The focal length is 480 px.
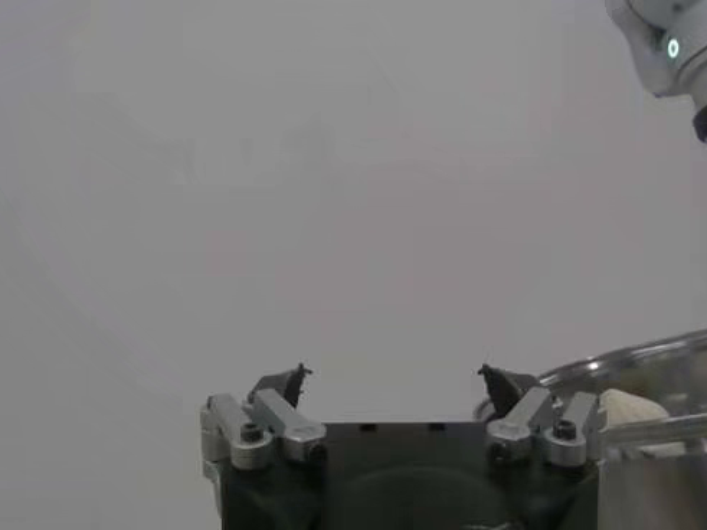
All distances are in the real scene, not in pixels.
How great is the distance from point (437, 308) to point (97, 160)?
17.29 inches

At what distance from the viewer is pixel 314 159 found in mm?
579

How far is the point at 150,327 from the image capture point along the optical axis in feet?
1.825

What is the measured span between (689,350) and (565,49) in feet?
1.292

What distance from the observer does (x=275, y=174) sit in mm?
576

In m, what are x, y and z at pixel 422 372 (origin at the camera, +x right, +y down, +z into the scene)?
(0.083, 0.128, 0.564)

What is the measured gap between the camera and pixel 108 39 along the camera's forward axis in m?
0.574

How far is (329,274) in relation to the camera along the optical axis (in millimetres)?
570

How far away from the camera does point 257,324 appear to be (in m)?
0.562

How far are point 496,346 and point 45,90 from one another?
24.25 inches

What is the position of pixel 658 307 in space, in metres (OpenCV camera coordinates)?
(0.378, 0.052, 0.569)

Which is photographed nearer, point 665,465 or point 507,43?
point 665,465

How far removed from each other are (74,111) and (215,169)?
0.178 meters

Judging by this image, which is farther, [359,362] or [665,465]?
[359,362]

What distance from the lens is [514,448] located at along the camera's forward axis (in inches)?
5.62

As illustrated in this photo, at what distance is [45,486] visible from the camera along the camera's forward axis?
1.763ft

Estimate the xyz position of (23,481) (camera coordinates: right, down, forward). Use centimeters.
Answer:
(-36.8, 24.2, 53.6)

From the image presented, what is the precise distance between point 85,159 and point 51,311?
181 mm

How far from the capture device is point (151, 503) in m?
0.541

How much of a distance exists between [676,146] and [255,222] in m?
0.536
